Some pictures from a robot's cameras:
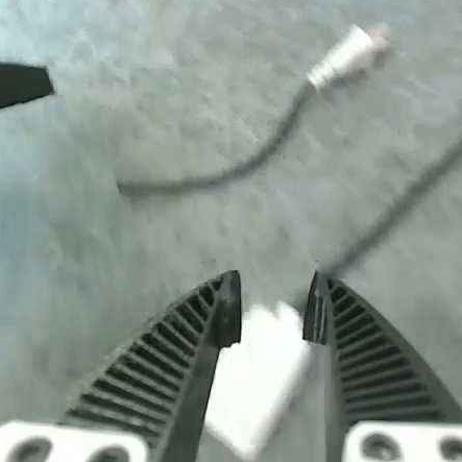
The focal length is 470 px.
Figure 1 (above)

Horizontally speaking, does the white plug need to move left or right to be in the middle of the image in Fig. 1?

left

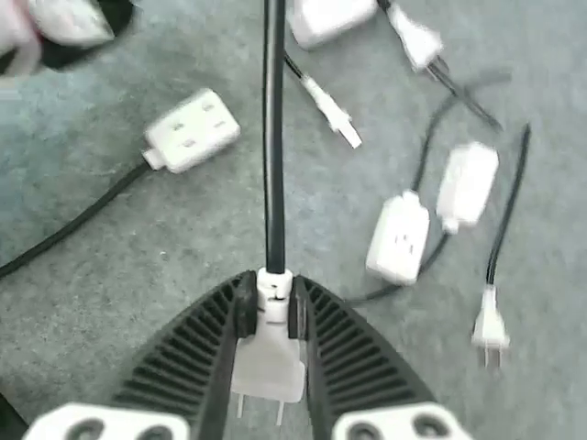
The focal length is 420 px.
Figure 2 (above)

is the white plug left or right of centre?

left

